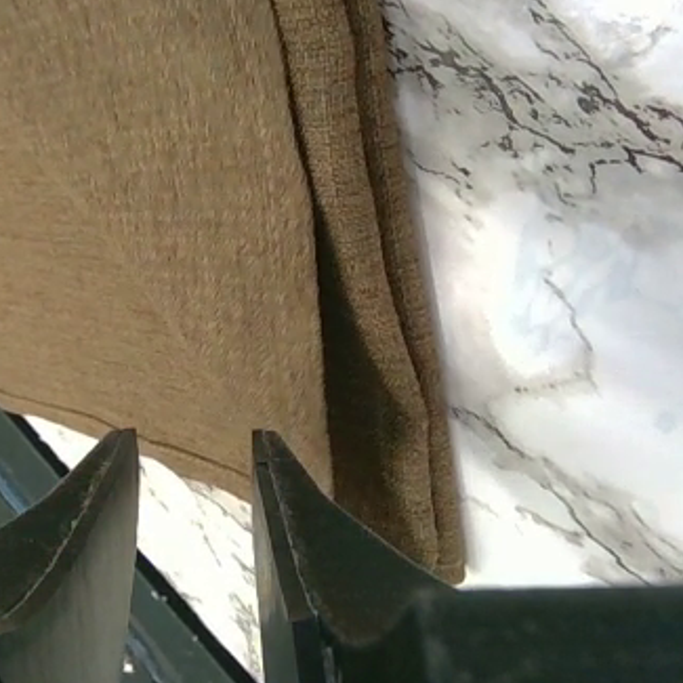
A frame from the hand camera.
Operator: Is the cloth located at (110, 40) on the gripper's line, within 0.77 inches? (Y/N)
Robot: N.
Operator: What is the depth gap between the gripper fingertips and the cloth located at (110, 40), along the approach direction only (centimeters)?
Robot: 9.7 centimeters.
